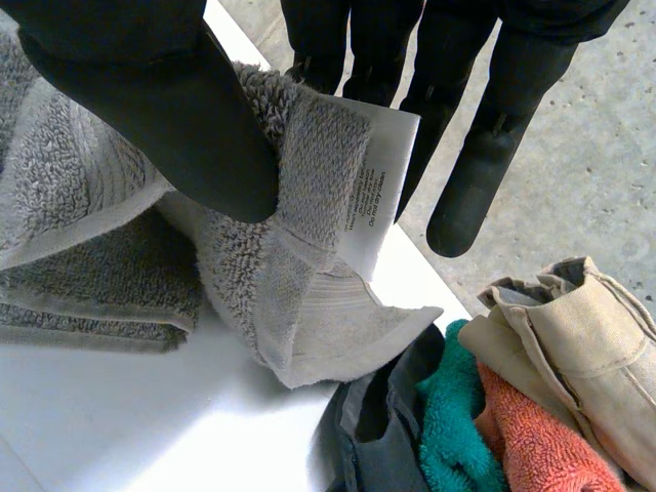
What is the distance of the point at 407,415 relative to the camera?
0.233 metres

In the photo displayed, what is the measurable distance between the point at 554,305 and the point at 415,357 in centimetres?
13.4

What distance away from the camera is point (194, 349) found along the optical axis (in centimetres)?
22.1

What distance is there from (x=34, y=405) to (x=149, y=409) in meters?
0.046

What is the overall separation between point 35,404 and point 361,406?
184 mm

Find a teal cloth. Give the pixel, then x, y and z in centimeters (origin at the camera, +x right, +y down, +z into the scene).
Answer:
(456, 409), at (7.8, 9.9, 23.8)

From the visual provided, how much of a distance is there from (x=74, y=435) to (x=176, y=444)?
44 millimetres

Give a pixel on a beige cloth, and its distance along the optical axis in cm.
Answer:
[573, 328], 18.5 cm

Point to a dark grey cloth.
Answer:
(368, 435)

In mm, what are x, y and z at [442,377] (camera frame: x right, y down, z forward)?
(79, 91, 271)

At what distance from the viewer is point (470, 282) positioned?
0.616 metres

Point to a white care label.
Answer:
(374, 185)

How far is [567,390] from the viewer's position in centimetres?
19.8

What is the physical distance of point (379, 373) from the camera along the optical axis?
12.07 inches

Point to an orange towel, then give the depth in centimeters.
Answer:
[533,435], 19.8 centimeters

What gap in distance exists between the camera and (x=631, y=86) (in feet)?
1.561

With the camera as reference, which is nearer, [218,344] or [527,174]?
[218,344]

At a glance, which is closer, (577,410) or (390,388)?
(577,410)

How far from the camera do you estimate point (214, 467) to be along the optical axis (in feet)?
0.634

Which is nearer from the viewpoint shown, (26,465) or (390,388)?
(26,465)

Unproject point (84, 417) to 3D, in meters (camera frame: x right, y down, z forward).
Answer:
(-0.099, 0.073, 0.166)

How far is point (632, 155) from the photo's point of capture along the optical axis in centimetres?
49.3
